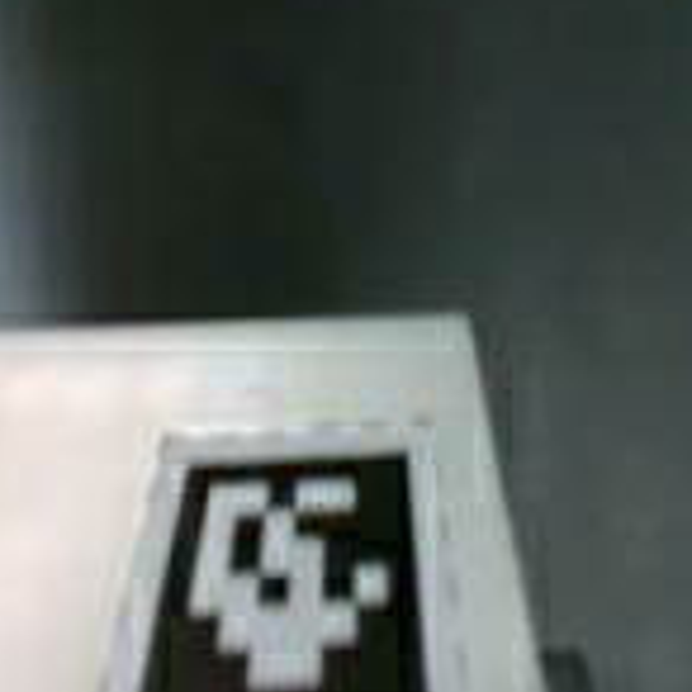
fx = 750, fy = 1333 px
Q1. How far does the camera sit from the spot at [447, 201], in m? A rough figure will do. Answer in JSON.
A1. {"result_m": 0.14}

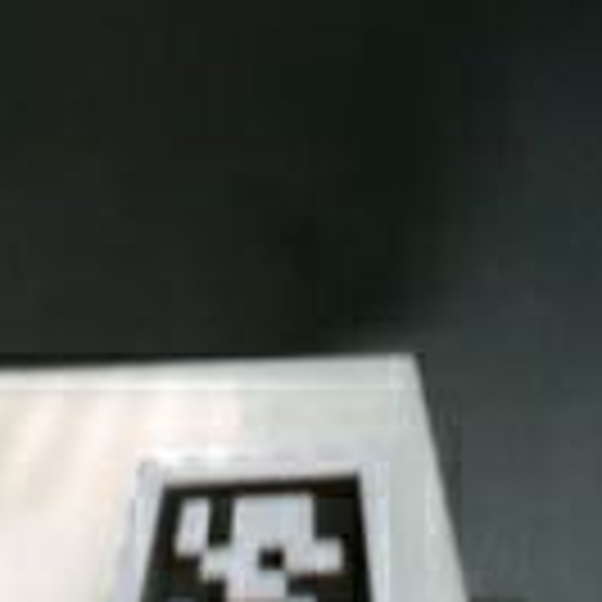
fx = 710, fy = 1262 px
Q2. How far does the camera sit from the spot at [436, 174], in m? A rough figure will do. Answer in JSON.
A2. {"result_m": 0.10}

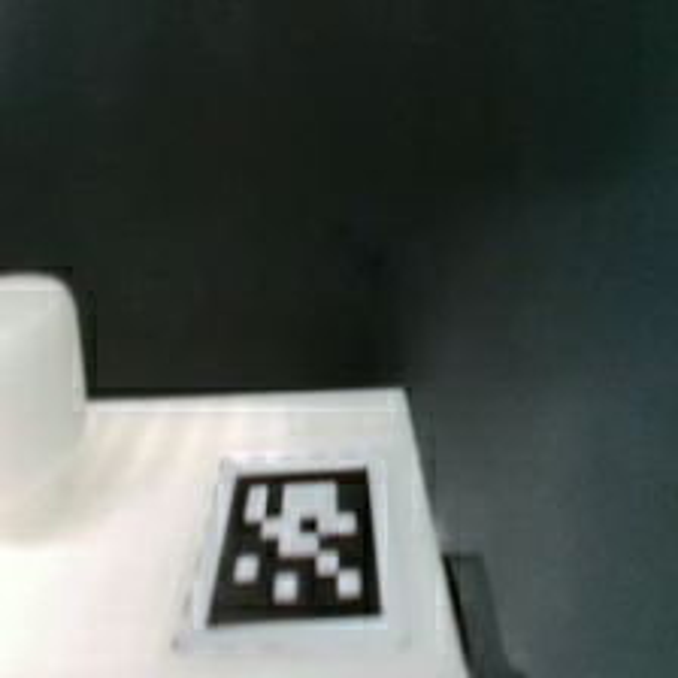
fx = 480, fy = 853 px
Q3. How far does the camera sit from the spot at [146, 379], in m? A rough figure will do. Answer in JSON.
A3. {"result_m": 0.10}

